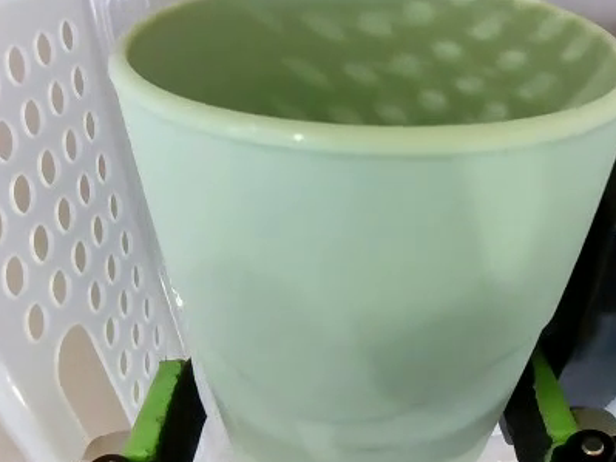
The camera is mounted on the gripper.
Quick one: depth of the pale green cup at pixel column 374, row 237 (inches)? 2.6 in
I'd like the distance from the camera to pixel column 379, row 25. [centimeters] 10.8 cm
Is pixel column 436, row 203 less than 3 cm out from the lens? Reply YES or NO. NO
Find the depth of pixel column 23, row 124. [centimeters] 10.2 cm
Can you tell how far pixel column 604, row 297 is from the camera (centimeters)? 10.9 cm
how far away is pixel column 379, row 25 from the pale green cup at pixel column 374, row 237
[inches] 2.4 in
